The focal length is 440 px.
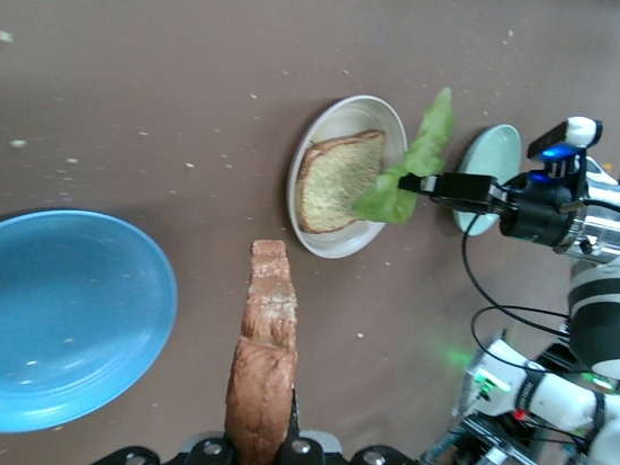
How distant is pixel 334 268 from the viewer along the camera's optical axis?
1.990 feet

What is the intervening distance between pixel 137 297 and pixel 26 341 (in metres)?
0.096

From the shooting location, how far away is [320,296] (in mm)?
606

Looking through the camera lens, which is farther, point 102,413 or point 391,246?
point 391,246

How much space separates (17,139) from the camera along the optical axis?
305 mm

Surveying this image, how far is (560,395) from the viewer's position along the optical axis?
1042 millimetres

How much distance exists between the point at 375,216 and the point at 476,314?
600mm

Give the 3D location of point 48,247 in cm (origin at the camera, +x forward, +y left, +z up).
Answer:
(33.4, 20.6, -1.2)

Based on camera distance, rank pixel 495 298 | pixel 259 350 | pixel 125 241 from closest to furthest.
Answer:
pixel 259 350 → pixel 125 241 → pixel 495 298

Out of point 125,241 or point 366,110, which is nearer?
point 125,241

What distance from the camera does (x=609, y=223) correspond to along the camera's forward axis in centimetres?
46.5

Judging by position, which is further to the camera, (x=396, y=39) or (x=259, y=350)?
(x=396, y=39)

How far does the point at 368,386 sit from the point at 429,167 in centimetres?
43.5

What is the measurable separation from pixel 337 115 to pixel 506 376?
90.6cm

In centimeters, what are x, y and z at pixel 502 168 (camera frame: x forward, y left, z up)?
(81.3, -35.2, 11.7)

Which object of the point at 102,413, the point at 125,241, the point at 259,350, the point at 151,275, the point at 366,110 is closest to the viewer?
the point at 259,350

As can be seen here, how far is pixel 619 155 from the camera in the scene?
138.1 centimetres

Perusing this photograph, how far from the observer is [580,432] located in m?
1.017

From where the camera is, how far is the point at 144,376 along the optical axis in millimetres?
449

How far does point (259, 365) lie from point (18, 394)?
350 mm

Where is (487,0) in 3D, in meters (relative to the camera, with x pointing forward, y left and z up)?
(0.631, -0.250, 0.326)

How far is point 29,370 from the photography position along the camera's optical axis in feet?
1.176

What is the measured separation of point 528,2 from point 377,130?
37.9 centimetres
